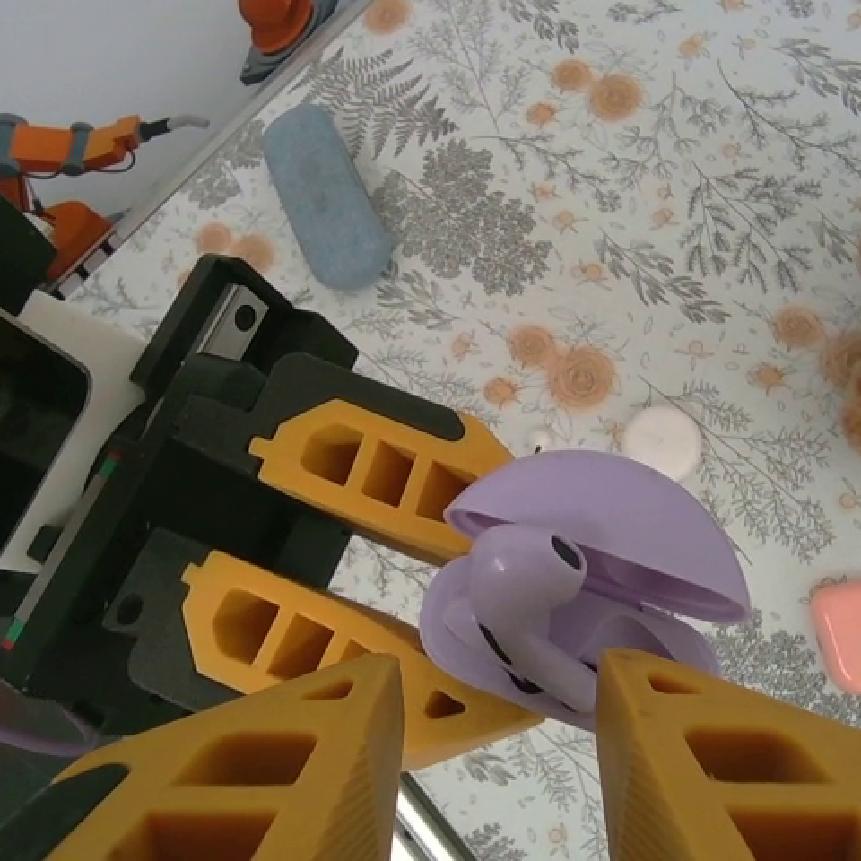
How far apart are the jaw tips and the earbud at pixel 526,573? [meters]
0.015 metres.
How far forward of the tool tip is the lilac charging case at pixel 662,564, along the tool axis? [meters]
0.009 metres.
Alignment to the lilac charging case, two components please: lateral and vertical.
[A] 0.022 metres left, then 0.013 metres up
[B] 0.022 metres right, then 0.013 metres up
B
